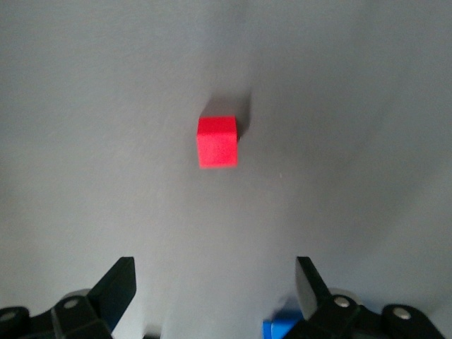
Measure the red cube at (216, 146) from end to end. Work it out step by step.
Real span: about 4.6 cm
Edge pixels: (216, 117), (217, 167)
Apparent span = sqrt((217 - 216)^2 + (167 - 117)^2) = 50 px
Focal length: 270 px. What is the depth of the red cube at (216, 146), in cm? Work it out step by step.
Depth = focal length * real span / apparent span = 270 * 4.6 / 50 = 24.8 cm
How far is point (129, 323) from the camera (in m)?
0.495
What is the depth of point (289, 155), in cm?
28.4
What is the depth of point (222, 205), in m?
0.322
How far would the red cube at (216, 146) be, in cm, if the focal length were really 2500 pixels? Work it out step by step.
Depth = focal length * real span / apparent span = 2500 * 4.6 / 50 = 230.0 cm
